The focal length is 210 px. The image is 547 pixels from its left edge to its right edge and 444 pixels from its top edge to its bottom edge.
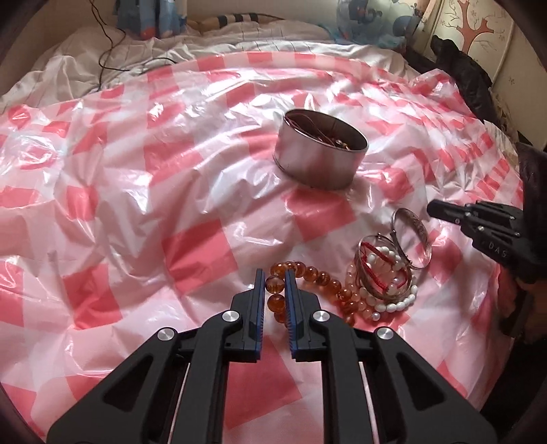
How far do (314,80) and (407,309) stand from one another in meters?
0.430

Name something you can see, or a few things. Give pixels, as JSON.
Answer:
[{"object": "amber bead bracelet", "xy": [309, 275]}]

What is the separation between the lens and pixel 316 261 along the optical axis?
0.164 m

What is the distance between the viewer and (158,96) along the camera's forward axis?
0.878 ft

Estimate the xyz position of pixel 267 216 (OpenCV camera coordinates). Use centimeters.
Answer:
(-0.4, -0.5, 17.4)

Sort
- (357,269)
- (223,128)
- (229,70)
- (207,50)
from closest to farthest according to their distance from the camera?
(357,269)
(223,128)
(229,70)
(207,50)

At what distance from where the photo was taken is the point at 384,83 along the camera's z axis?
482mm

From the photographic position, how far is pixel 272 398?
0.334ft

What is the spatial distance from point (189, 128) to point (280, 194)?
0.420 ft

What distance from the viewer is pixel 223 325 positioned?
7.2 centimetres

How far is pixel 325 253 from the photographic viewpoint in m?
0.166

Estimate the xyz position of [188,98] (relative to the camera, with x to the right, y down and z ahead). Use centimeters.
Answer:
(-12.4, -18.5, 25.6)

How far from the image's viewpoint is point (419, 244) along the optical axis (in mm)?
183

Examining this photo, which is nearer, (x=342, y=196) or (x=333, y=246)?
(x=333, y=246)

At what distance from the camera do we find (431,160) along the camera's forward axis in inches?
10.39

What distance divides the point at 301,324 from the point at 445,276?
0.628 ft

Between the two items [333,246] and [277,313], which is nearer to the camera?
[277,313]

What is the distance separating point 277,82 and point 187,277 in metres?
0.336
